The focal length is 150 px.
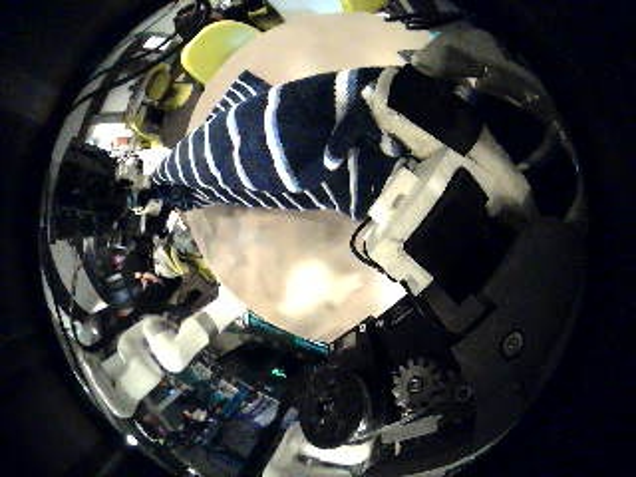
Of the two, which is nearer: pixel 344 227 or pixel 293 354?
pixel 344 227

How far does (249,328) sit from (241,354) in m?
0.106

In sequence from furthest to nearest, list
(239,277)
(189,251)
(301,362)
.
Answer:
(189,251), (301,362), (239,277)

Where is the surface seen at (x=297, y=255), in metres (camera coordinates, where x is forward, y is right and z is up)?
(0.286, -0.030, -0.039)

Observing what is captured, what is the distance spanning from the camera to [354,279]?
0.258m

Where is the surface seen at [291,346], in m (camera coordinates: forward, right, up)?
(0.430, -0.073, -0.377)

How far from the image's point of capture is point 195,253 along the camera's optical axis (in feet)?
4.472

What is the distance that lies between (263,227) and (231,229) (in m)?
0.098

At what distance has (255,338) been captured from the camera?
486 millimetres

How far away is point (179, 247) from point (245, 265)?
1.367 meters

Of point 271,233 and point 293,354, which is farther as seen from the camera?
point 293,354

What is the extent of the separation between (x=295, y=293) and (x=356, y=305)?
12.9 cm

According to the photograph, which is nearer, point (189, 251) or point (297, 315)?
point (297, 315)

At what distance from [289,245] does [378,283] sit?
7.06 inches

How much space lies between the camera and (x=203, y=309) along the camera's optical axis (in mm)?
370

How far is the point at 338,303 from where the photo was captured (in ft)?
0.913

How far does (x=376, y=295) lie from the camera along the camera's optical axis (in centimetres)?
25.0

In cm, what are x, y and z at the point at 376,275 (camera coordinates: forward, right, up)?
(24.4, 11.1, -7.0)

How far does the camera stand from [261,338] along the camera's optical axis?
482mm

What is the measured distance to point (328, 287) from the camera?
27.8 centimetres

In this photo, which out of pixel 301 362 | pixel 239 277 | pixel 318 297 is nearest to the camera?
pixel 318 297

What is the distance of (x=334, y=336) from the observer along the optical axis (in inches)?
11.84

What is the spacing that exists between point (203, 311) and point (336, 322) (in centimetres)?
39.4
